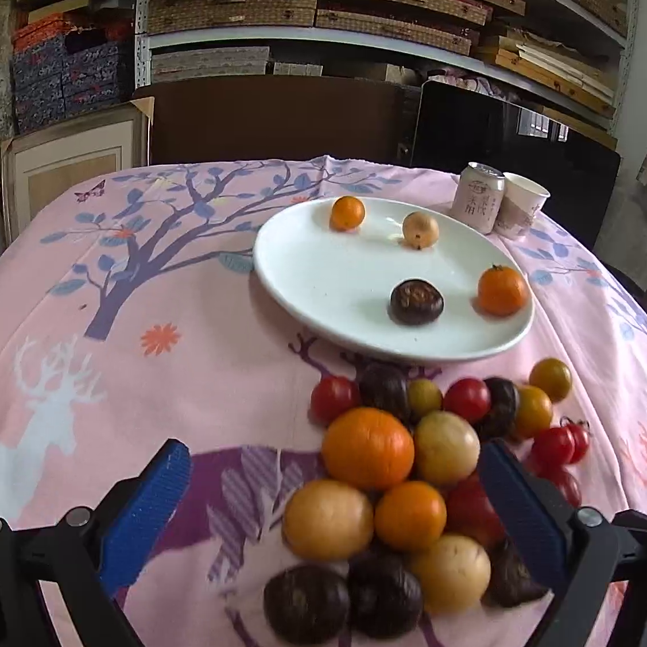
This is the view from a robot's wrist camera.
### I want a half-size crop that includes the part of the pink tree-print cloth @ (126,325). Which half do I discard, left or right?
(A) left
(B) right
B

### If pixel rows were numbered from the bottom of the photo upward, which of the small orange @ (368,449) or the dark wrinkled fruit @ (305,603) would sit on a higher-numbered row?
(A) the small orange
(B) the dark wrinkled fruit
A

